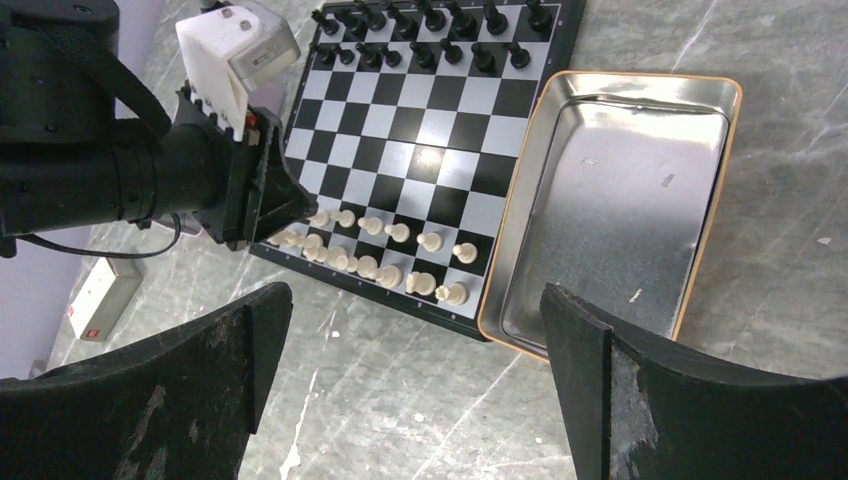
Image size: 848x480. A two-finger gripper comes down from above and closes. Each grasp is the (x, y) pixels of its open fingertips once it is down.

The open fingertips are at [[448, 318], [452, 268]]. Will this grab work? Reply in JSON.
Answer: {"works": true}

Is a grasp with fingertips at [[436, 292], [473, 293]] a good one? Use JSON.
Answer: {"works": true}

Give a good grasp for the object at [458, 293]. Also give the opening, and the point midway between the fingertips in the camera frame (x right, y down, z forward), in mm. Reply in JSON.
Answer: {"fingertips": [[455, 266], [455, 321]], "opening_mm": 42, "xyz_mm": [18, 43, 334]}

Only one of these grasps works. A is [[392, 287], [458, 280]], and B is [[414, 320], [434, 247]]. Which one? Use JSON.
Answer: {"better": "B", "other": "blocked"}

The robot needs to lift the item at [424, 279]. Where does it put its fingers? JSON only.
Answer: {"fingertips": [[410, 308], [435, 259]]}

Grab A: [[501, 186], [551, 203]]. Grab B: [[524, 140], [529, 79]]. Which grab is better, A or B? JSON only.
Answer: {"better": "A", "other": "finger_hits_object"}

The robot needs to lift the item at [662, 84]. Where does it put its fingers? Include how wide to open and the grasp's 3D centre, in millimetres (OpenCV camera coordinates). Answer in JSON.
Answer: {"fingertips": [[509, 134], [568, 190]], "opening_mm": 67, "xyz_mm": [81, -58, 331]}

